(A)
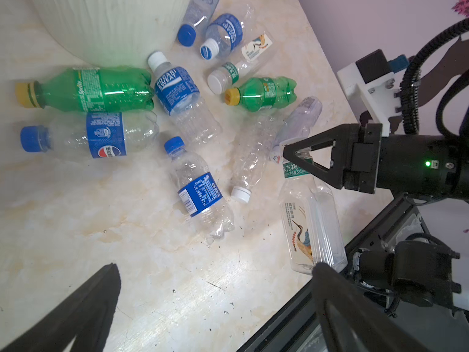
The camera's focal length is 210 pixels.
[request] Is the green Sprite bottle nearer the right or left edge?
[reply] left
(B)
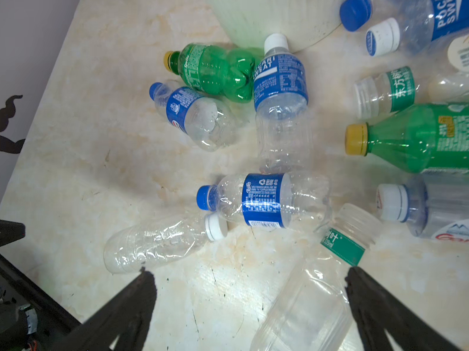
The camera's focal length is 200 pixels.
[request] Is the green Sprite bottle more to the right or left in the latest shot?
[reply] right
